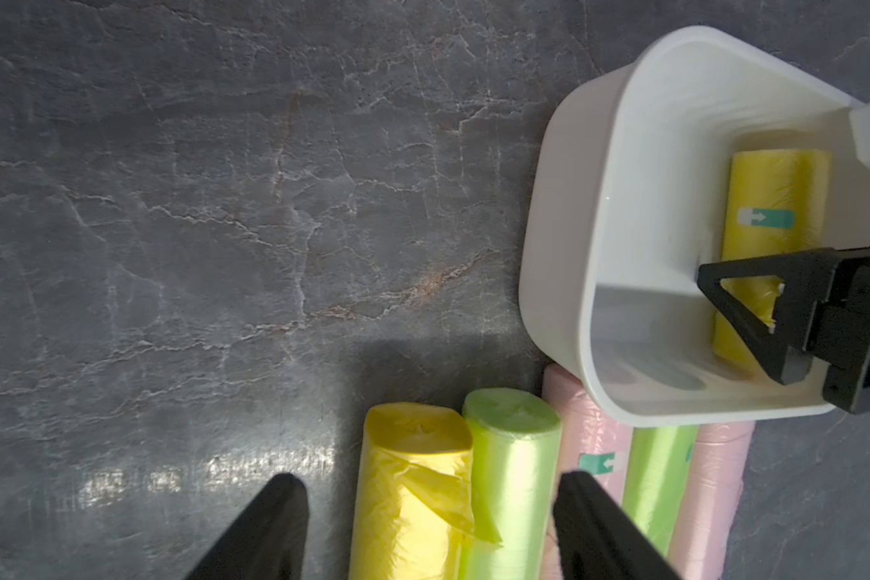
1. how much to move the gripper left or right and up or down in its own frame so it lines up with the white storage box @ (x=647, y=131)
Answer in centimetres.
You'd move 13.4 cm to the right and 3.1 cm up.
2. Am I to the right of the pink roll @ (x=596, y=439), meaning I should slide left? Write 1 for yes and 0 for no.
0
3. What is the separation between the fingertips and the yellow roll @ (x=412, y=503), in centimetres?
Roughly 9.7 cm.
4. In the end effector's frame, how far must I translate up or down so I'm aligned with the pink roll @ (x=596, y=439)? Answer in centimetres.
The gripper's vertical error to the pink roll @ (x=596, y=439), expressed in its own frame, is 9.2 cm down.
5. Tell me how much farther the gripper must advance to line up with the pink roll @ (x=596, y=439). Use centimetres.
Estimated 9.4 cm.
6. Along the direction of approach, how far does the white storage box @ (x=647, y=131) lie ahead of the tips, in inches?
7.8 in more.
